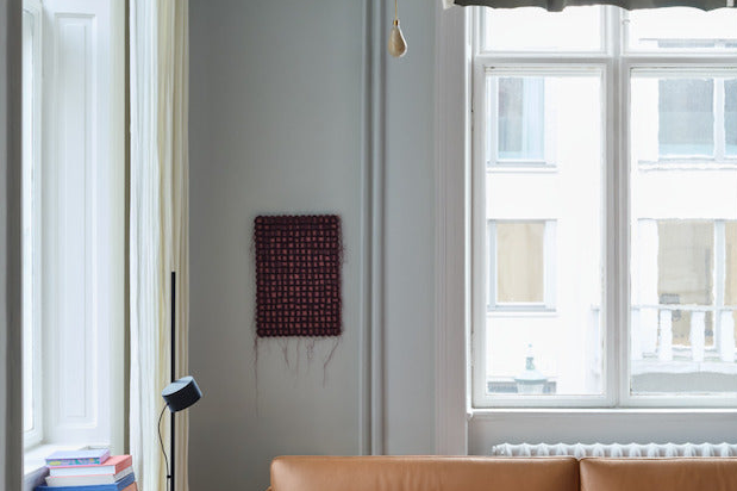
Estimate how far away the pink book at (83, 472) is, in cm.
343.8
